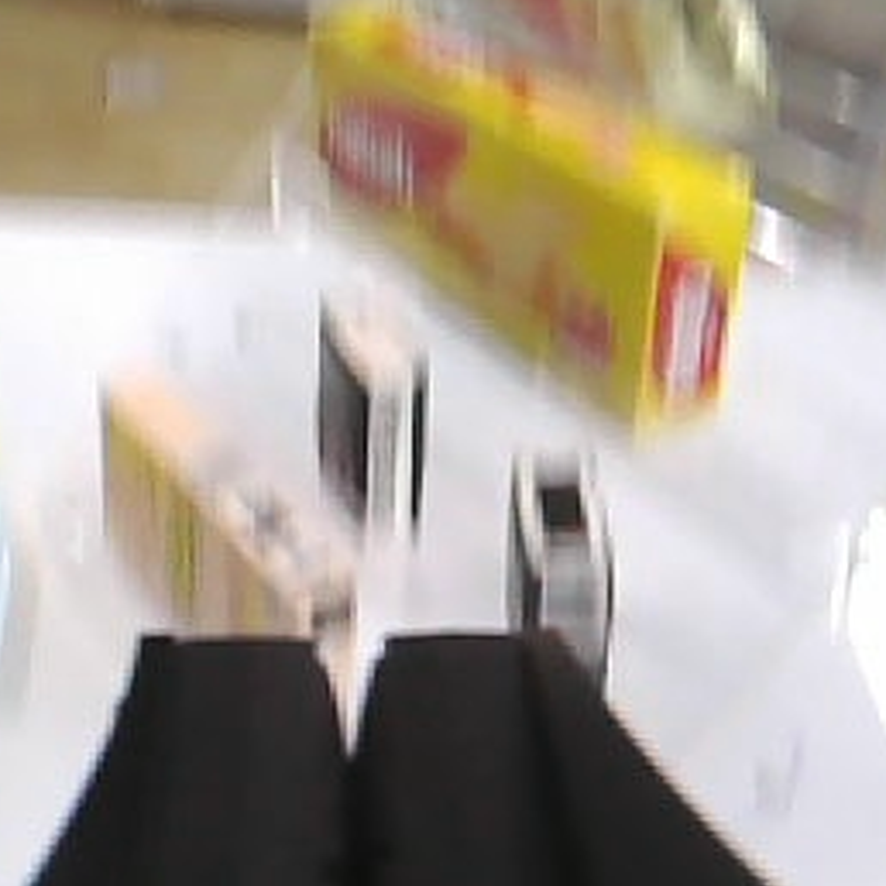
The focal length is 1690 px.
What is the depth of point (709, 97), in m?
0.551
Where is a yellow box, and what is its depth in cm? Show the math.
Location: (561, 214)
Opposite edges: (472, 306), (570, 90)
Apparent size = √((570 - 472)² + (306 - 90)²) = 237 px
Physical size ≈ 8.2 cm
Depth = focal length · physical size / apparent size = 1690 · 8.2 / 237 = 58.5 cm
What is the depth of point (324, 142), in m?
0.644
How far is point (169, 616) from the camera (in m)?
0.648
